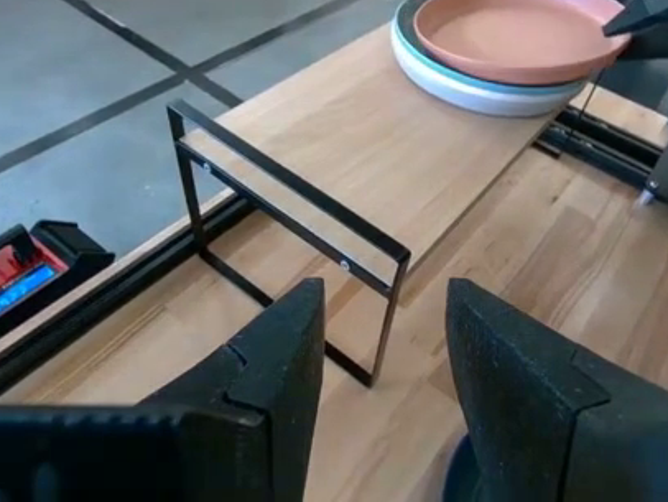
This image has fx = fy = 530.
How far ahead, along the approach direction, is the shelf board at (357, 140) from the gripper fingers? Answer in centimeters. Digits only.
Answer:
31.4
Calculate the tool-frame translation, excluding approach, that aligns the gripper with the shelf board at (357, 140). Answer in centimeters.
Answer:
left 0.1, down 3.6
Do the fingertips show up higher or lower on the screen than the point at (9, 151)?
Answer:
lower
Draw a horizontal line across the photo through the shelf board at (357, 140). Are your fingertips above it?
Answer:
no
